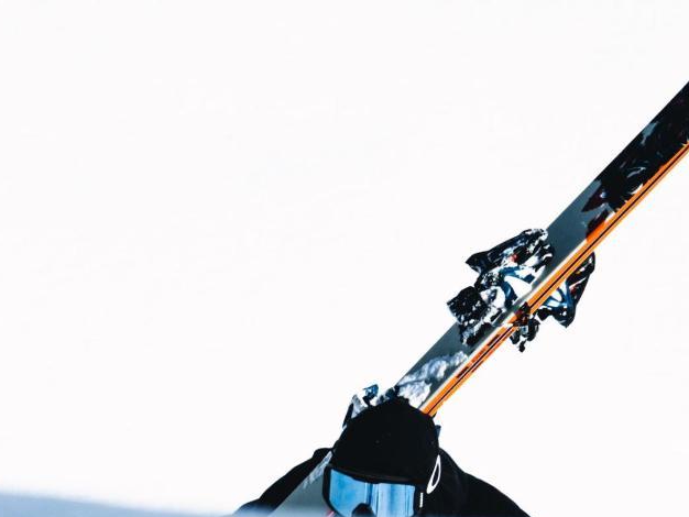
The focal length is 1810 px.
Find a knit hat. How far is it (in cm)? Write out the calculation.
Pixel: (389, 444)
Endpoints: (334, 447), (437, 441)
Size in pixels = sqrt((437 - 334)**2 + (447 - 441)**2) = 103 px
Physical size ~ 19.4 cm
Distance = focal length * physical size / size in pixels = 1810 * 19.4 / 103 = 340.9 cm
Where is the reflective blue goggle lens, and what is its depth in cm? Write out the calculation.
Pixel: (370, 497)
Endpoints: (325, 487), (414, 508)
Size in pixels = sqrt((414 - 325)**2 + (508 - 487)**2) = 91 px
Physical size ~ 16.6 cm
Distance = focal length * physical size / size in pixels = 1810 * 16.6 / 91 = 330.2 cm
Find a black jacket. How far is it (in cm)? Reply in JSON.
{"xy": [437, 505], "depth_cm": 354.7}
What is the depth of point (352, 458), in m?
3.382
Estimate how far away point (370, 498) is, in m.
3.263
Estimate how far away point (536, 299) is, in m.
4.327
